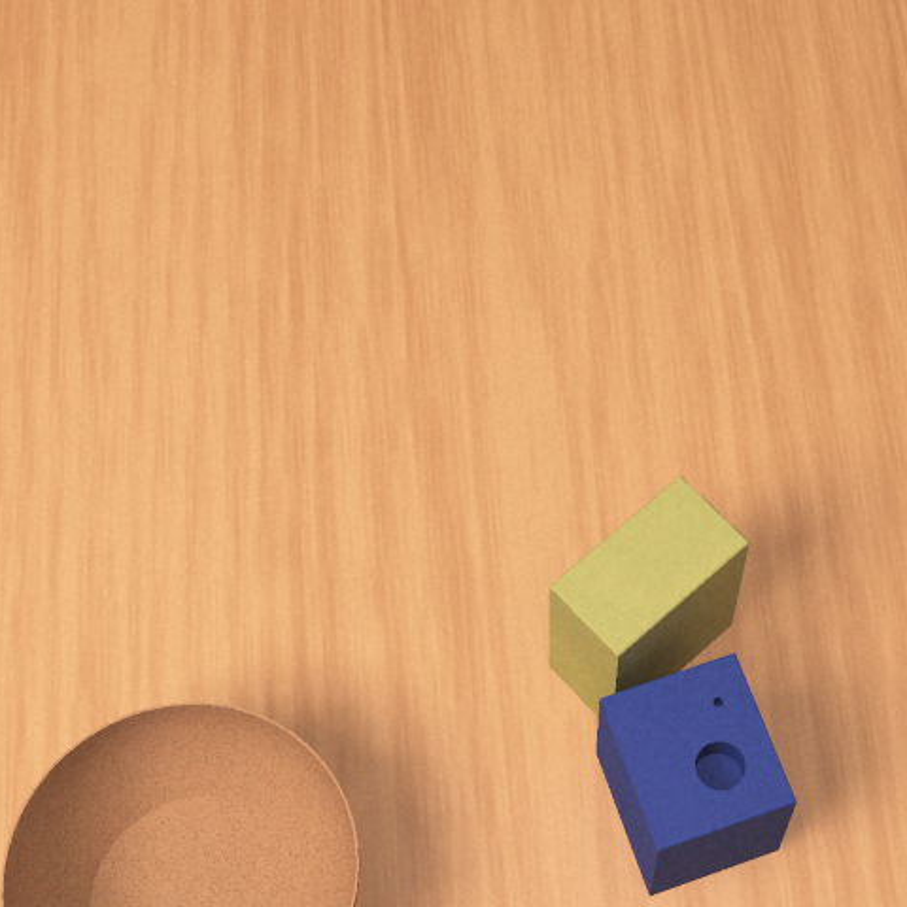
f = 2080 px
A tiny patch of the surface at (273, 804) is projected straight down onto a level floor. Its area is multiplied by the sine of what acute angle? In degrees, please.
44

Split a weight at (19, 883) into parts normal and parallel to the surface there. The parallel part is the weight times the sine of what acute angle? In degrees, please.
77

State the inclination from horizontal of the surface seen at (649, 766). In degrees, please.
0

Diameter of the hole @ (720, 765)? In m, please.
0.022

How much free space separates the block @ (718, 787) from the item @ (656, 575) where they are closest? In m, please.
0.007

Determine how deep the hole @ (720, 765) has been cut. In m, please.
0.017

